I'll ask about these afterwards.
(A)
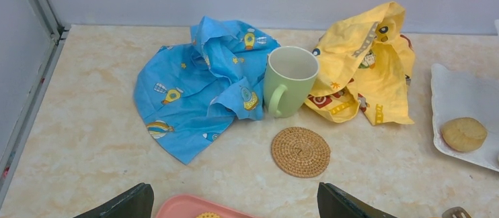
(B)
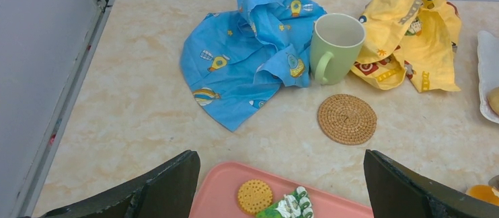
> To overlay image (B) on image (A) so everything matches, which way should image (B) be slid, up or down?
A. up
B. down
B
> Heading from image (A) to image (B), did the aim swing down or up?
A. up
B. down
B
